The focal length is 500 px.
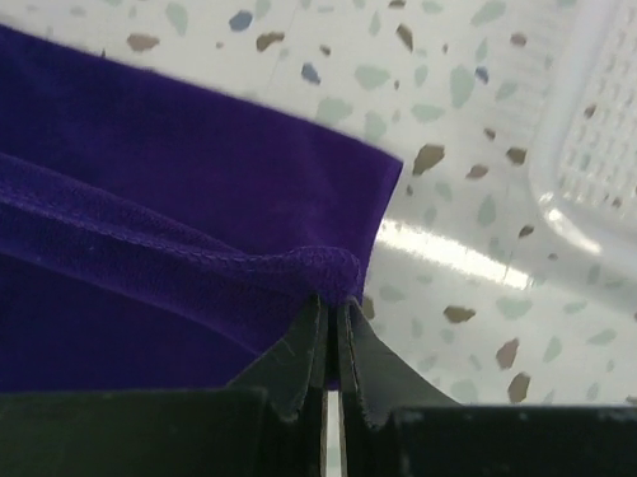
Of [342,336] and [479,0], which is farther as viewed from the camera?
[479,0]

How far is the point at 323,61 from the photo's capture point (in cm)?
32.1

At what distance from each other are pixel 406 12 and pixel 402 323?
0.198 metres

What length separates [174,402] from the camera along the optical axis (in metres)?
0.034

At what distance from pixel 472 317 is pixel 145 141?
0.230 m

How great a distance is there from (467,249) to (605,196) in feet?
0.306

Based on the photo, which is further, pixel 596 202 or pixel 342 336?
pixel 596 202

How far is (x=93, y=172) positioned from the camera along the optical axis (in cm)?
30.8

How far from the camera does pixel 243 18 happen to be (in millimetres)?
324

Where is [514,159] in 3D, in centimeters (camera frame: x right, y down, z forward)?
(12.4, -5.0, 31.2)

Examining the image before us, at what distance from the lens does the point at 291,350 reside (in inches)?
3.88

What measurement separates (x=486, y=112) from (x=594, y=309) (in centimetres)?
14.2

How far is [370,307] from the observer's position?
0.316 meters

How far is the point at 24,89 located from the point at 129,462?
1.147ft

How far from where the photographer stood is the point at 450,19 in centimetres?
31.6

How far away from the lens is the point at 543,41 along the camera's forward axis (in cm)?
31.2

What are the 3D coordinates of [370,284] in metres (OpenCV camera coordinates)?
(0.033, 0.029, 0.316)

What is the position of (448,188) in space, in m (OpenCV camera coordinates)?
(0.082, -0.031, 0.315)

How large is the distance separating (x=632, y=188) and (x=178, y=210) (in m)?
0.281

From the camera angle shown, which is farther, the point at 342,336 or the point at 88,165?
the point at 88,165

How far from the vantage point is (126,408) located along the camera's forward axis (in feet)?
0.110
